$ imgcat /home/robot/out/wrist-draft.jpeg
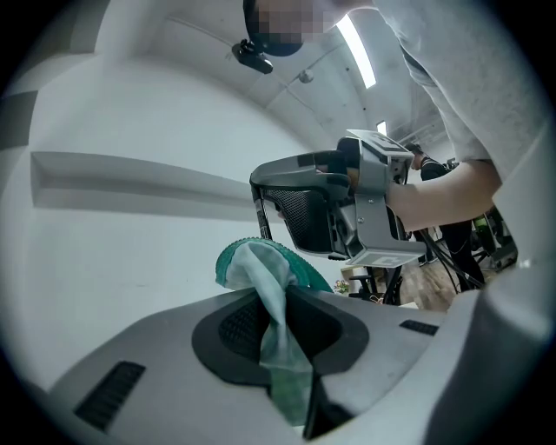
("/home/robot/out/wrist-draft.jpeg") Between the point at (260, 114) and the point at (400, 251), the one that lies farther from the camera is the point at (260, 114).
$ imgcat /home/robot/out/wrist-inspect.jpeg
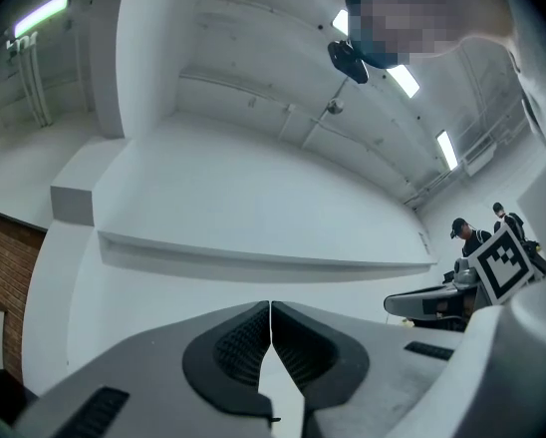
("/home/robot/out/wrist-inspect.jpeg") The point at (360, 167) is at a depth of 2482 mm.
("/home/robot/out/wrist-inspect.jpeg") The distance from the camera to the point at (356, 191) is 2176 mm.
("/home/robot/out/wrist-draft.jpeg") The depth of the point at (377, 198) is 98 mm.
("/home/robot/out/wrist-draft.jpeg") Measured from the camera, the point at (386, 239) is 83 mm away.
